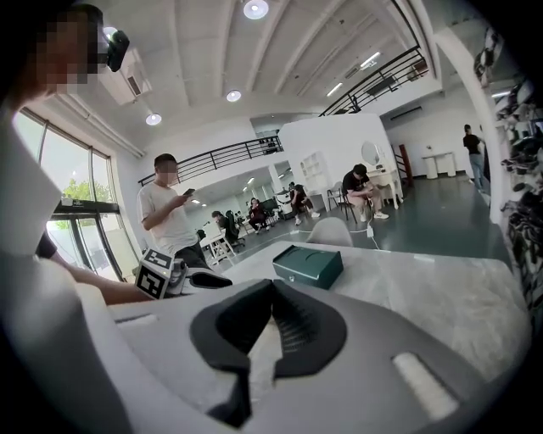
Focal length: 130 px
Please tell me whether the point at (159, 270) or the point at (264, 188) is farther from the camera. point at (264, 188)
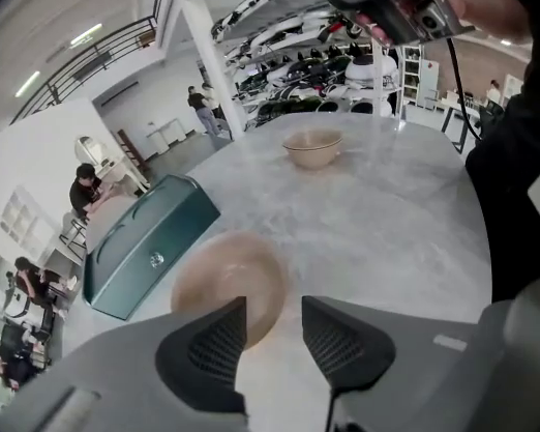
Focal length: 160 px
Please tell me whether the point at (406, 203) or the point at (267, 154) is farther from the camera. point at (267, 154)
